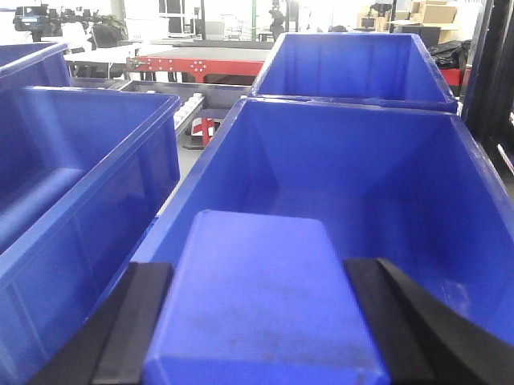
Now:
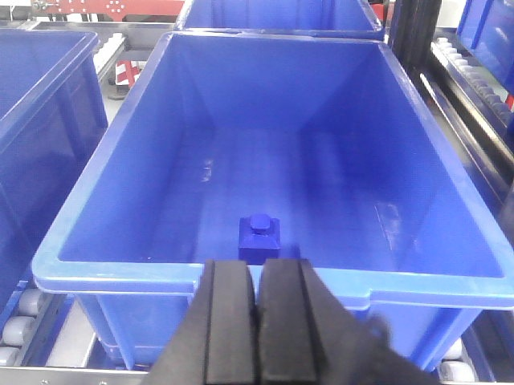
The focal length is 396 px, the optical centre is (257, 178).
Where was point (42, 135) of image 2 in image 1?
[122, 186]
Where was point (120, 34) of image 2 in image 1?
[199, 94]
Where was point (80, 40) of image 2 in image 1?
[165, 102]
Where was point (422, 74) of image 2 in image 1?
[499, 144]
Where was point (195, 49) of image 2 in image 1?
[266, 113]
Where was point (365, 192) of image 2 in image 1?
[430, 268]
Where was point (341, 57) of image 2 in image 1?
[410, 127]
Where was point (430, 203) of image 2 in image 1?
[502, 290]
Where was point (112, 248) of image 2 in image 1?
hidden
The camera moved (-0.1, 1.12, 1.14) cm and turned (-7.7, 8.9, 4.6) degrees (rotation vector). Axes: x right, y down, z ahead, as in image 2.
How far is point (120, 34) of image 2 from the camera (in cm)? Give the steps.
Match in image 1: (199, 94)
Lens distortion: small
With the camera's turn undone = (199, 94) rotated by (7.7, -8.9, -4.6) degrees = (121, 40)
Disparity in y = 40 - 34 = 6 px, too small to triangulate
Estimated depth ~ 109.0 cm
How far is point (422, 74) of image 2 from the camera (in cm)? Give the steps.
Match in image 1: (499, 144)
Lens distortion: small
With the camera's turn undone = (499, 144) rotated by (7.7, -8.9, -4.6) degrees = (420, 78)
Disparity in y = 78 - 74 = 4 px, too small to triangulate
Estimated depth ~ 93.9 cm
